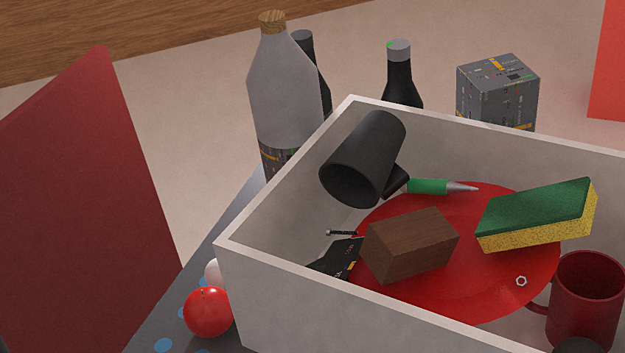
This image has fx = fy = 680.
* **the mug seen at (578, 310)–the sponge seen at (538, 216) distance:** 4.2 inches.
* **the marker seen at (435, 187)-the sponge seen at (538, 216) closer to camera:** The sponge.
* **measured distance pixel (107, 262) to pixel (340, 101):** 69.7 inches.
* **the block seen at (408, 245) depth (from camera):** 26.5 inches.
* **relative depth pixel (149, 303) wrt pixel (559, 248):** 26.9 inches.
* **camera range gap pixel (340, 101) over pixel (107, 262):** 64.3 inches.
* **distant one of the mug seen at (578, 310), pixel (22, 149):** Pixel (22, 149).
